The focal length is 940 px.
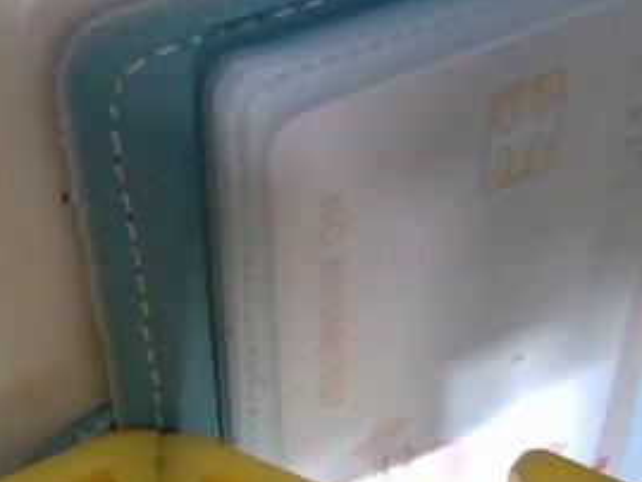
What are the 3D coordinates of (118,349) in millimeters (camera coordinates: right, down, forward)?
(-18, 10, 84)

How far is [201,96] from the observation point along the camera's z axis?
7.3 cm

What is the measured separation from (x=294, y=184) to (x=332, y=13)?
0.014 metres

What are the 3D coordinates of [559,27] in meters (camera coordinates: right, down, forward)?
(0.021, -0.019, 0.086)

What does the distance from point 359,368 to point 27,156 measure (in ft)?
0.135

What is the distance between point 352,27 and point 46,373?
4.1 cm

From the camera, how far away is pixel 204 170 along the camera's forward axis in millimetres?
77

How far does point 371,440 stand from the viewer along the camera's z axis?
10.6cm

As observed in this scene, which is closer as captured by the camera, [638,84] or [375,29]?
[375,29]

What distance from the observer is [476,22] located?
3.16 inches

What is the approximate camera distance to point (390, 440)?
0.108m

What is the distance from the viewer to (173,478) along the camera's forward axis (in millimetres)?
83

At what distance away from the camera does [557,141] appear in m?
0.094

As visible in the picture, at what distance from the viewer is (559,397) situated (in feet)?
0.408

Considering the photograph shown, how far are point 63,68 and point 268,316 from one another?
0.030m

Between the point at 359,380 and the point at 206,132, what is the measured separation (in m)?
0.035

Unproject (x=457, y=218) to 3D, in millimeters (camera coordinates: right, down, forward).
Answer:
(12, -2, 92)

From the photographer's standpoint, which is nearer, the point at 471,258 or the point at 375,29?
the point at 375,29

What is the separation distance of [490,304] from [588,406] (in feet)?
0.113

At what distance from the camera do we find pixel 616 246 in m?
0.112
